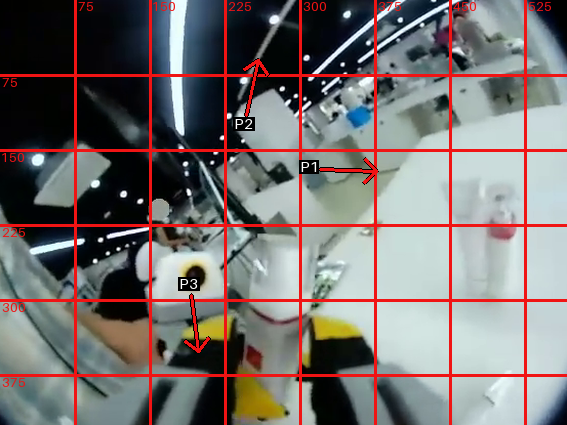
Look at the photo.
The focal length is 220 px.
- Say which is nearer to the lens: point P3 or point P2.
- point P3
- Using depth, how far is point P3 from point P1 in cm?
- about 318.1cm
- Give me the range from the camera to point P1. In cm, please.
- about 285.8cm
